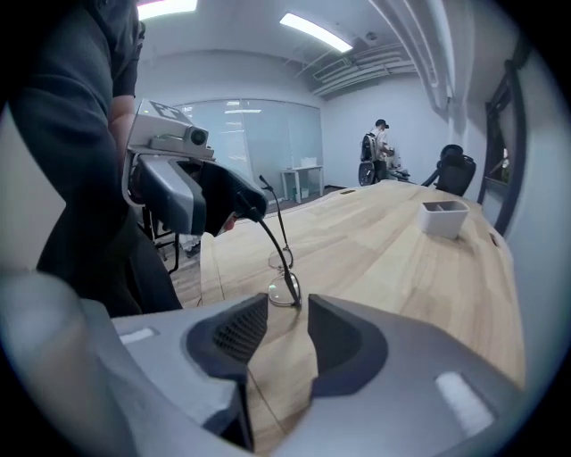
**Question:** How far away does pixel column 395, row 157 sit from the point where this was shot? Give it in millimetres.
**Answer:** 2263mm.

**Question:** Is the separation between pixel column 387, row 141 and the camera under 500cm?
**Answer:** Yes.

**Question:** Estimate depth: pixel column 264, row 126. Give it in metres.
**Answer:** 2.641m.

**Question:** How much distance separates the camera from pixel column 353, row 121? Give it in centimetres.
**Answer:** 267.5cm.

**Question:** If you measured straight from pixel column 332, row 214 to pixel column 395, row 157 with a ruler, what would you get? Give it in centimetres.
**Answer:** 326.5cm.

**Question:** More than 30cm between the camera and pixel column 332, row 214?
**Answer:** Yes.

